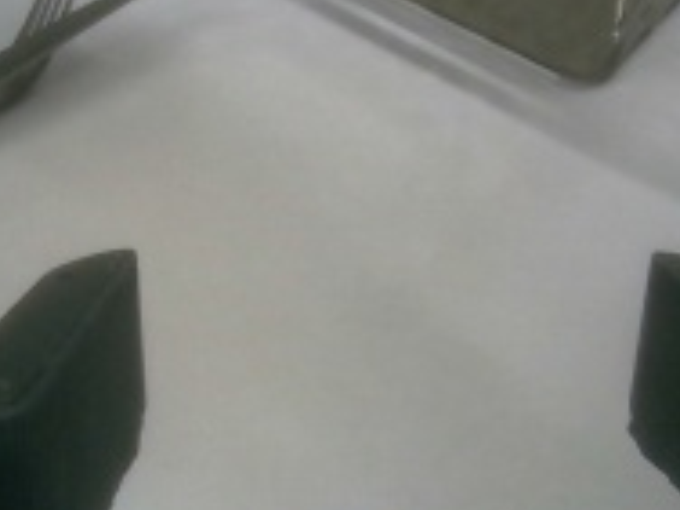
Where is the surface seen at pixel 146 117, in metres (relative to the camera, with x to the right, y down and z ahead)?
(-0.070, -0.049, 0.280)

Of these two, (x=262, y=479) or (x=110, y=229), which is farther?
(x=110, y=229)

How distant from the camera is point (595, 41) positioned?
0.248 meters

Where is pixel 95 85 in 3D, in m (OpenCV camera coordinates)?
(-0.092, -0.064, 0.292)

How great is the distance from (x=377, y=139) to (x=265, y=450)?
0.109 m

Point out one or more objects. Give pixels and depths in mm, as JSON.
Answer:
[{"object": "fork", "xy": [52, 1], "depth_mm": 323}]

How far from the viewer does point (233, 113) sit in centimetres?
27.6

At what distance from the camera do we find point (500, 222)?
239 millimetres

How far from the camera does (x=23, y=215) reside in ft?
0.864

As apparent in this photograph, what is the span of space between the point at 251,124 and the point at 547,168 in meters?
0.101

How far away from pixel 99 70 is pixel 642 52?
0.197 m

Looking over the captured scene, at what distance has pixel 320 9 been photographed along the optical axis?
300mm

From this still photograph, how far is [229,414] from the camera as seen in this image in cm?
21.7

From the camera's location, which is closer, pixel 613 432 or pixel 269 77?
pixel 613 432

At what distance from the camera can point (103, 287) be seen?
0.286ft

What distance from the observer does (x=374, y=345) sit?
0.732 ft

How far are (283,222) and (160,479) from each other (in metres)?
0.086

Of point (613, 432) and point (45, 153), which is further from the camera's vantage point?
point (45, 153)
